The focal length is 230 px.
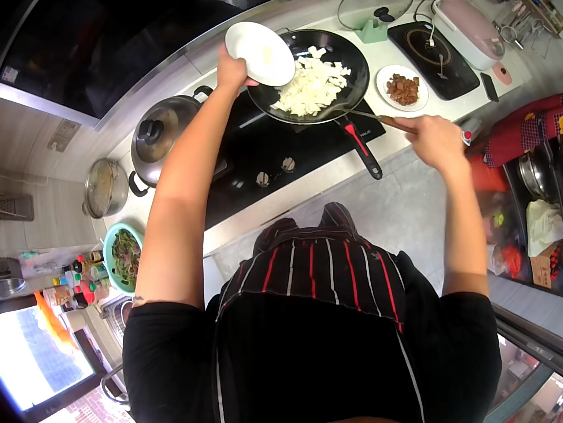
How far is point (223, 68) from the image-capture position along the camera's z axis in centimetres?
35.3

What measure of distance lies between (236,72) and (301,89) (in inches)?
12.17

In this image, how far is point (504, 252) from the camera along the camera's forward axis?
987 mm

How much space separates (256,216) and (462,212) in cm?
58.1

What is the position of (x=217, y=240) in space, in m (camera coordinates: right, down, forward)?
(-0.216, 0.097, 0.740)

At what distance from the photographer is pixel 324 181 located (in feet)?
2.21

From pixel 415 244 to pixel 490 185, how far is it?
2.323 feet

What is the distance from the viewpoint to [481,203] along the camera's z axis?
1.09 m

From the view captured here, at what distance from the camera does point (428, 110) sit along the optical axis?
62.8cm

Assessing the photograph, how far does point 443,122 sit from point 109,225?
4.205ft

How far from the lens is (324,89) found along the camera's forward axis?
1.993 feet

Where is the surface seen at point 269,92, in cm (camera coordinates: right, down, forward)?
(-4.2, -36.5, 62.3)

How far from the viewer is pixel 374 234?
141.0 cm

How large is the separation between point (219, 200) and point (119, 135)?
1.805 ft

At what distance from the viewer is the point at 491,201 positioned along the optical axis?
1.05 meters

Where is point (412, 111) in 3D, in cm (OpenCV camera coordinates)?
(45.6, -35.0, 63.4)

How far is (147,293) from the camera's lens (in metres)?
0.20
